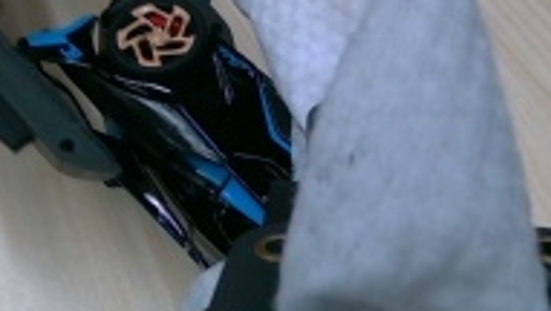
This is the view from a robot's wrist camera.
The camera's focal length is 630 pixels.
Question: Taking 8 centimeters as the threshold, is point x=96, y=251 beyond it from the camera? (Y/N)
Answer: Y

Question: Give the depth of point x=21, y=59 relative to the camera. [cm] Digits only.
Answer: 13

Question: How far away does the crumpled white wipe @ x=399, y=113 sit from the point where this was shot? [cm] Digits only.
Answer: 6

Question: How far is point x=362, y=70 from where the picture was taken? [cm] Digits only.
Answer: 7

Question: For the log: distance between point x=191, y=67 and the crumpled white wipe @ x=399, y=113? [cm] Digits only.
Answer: 8

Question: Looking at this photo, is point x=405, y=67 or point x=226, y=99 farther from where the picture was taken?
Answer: point x=226, y=99

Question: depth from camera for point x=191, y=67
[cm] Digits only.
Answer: 14

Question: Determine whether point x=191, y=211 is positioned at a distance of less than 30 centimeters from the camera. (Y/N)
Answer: Y

